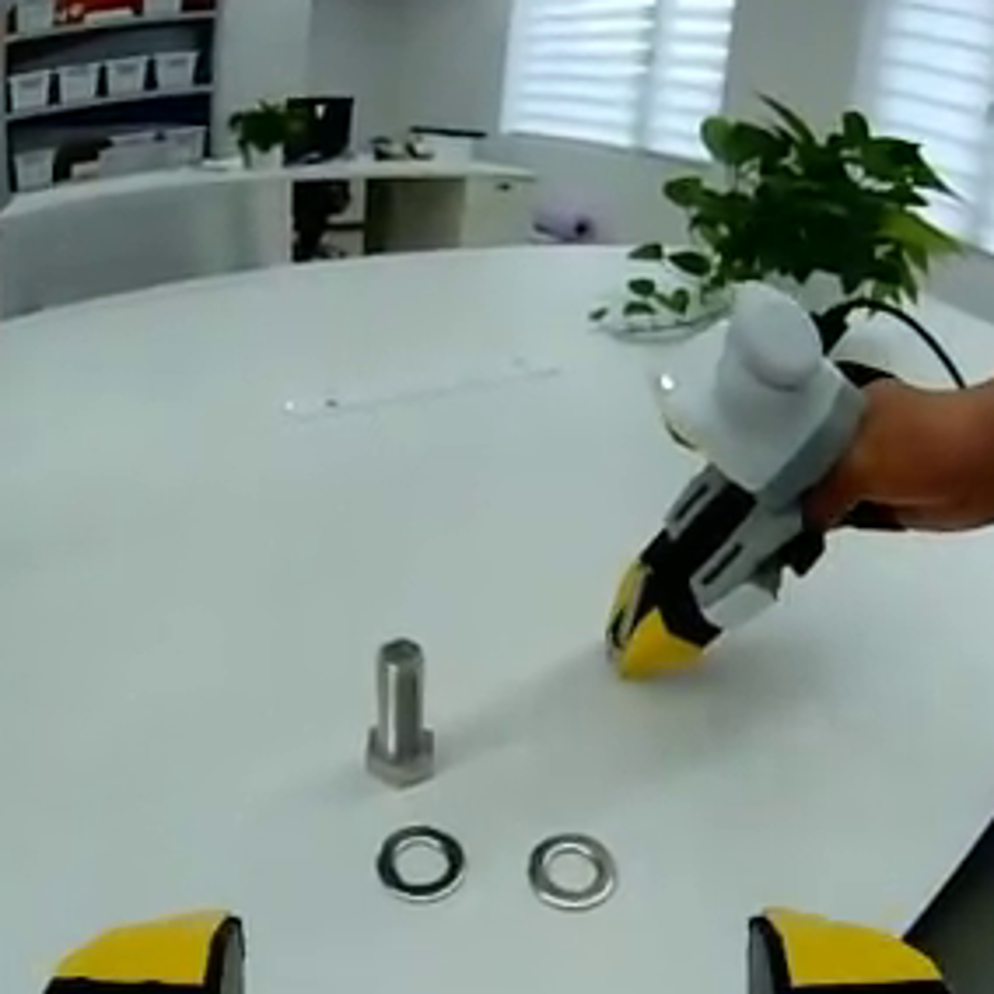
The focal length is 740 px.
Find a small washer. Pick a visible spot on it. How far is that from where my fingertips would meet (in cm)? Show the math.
Where the fingertips would meet: pixel (491, 948), depth ~ 11.6 cm
Small washer: pixel (418, 838), depth ~ 30.2 cm
Ahead = object depth - fingertip depth = 30.2 - 11.6 = 18.6 cm
Right of the fingertips ~ -2.5 cm
Down from the fingertips ~ 4.1 cm
Straight-line distance = sqrt(ahead**2 + right**2 + down**2) = sqrt(18.6**2 + (-2.5)**2 + 4.1**2) = 19.2 cm
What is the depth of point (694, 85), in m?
2.68
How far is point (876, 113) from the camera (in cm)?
204.7
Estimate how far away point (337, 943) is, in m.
0.26
